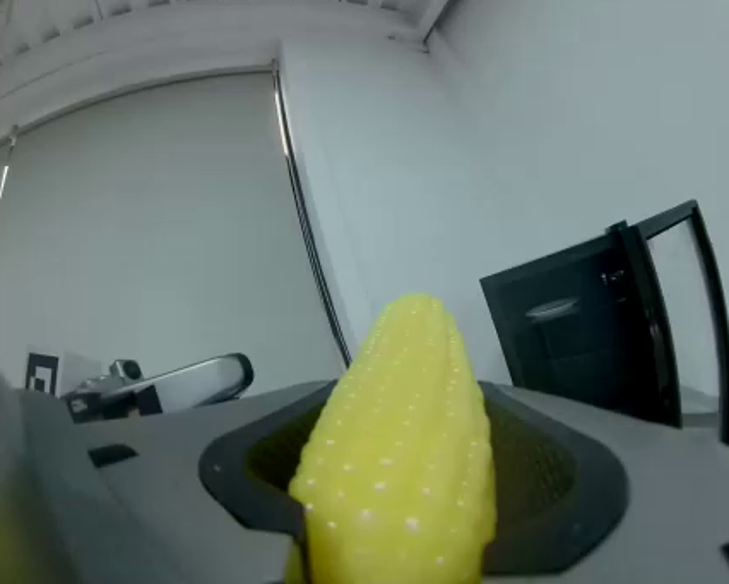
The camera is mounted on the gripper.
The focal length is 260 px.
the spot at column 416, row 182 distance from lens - 111.4cm.
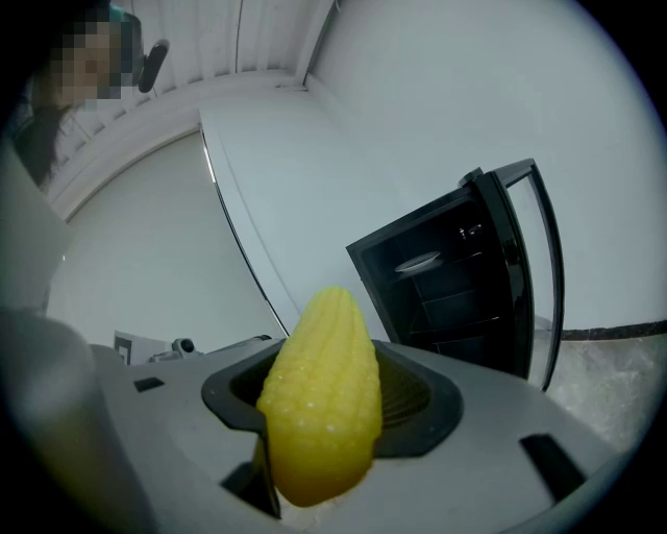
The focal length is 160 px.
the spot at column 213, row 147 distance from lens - 71.3cm.
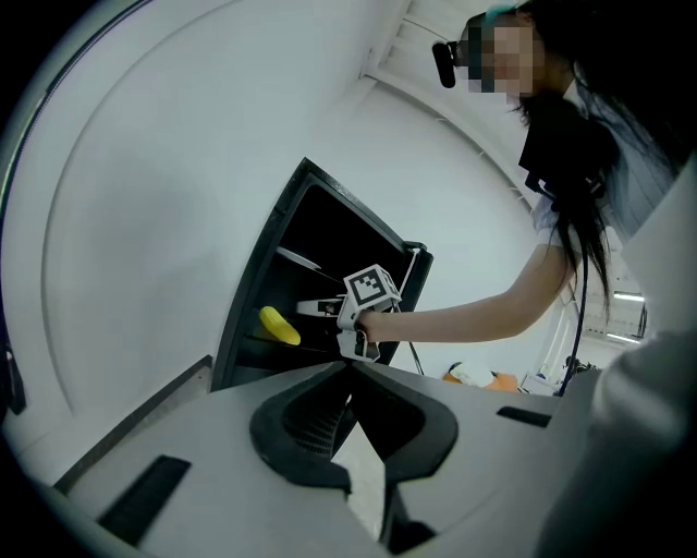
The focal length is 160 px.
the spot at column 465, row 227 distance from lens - 118.3cm.
